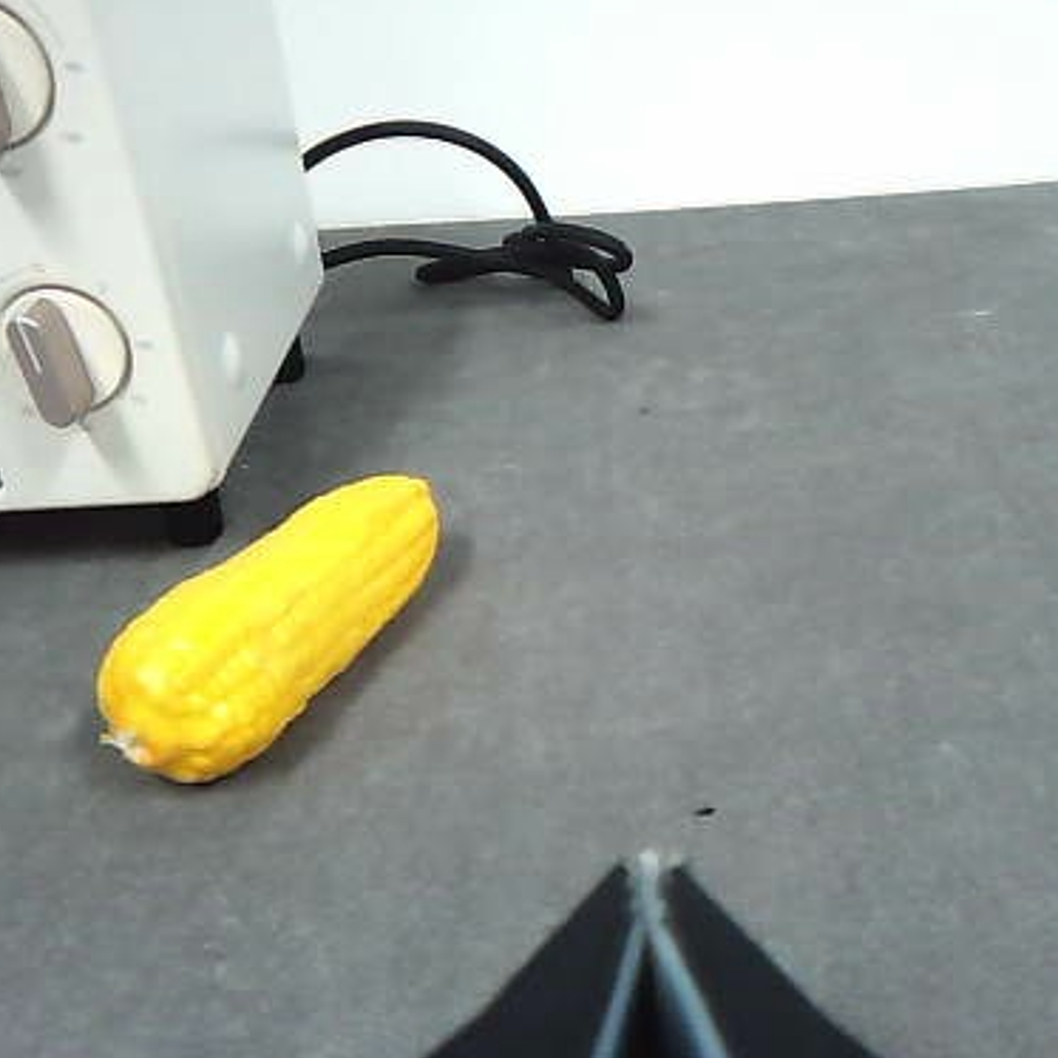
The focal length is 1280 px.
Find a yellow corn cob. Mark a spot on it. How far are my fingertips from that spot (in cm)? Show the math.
Where the fingertips would meet: pixel (656, 892), depth ≈ 13.4 cm
Yellow corn cob: pixel (270, 631), depth ≈ 32.7 cm
Forward = object depth - fingertip depth = 32.7 - 13.4 = 19.3 cm
Right of the fingertips ≈ -9.9 cm
Down from the fingertips ≈ -3.0 cm
Distance = sqrt(forward^2 + right^2 + down^2) = sqrt(19.3^2 + (-9.9)^2 + (-3.0)^2) = 21.9 cm
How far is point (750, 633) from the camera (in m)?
0.379
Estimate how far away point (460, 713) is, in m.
0.351
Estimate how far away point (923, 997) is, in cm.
26.5
